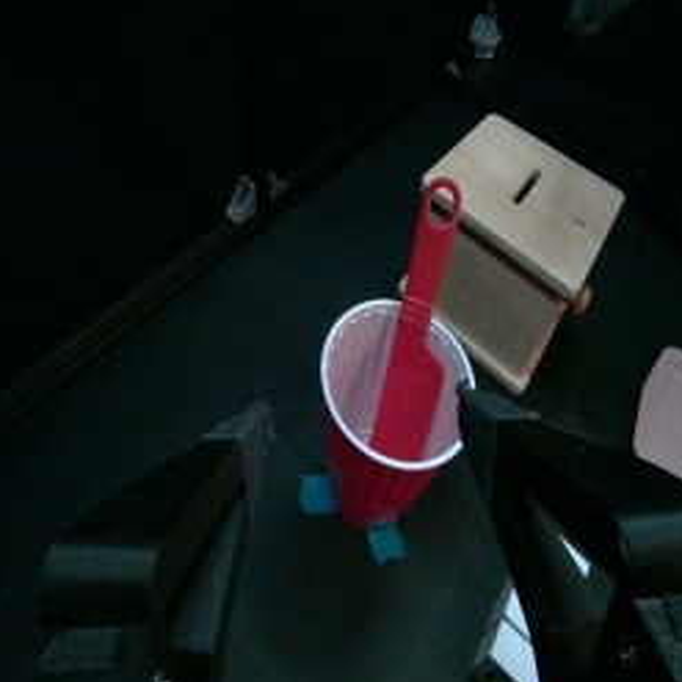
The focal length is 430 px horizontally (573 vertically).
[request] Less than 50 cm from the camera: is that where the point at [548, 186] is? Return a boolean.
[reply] True
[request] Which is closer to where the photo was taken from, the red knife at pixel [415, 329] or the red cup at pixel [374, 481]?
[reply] The red cup
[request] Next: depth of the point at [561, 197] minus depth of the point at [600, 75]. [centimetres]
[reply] -32.0 cm
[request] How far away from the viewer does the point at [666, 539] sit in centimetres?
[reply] 7.3 cm
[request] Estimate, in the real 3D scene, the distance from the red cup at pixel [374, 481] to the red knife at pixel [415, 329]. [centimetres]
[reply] 8.5 cm
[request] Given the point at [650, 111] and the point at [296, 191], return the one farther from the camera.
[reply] The point at [650, 111]
